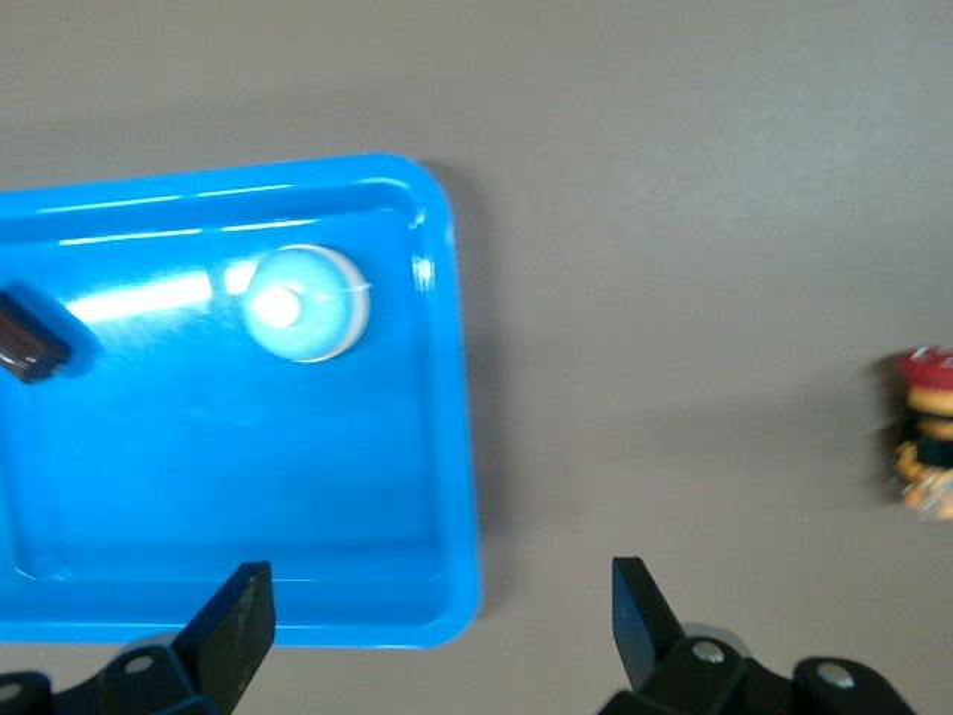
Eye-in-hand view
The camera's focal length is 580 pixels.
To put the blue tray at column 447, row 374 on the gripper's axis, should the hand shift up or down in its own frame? up
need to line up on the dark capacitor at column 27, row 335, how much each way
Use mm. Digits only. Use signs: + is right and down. -245, -54
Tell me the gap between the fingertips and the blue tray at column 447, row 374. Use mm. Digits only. 136
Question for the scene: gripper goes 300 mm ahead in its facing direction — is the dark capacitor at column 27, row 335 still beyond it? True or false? False
